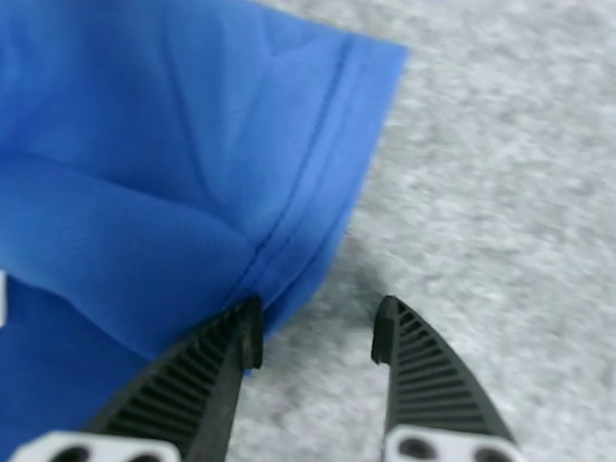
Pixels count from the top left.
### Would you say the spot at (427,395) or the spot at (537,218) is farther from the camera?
the spot at (537,218)

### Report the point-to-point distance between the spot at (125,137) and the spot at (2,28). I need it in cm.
5 cm

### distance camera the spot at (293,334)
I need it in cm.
13 cm

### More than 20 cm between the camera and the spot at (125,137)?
no

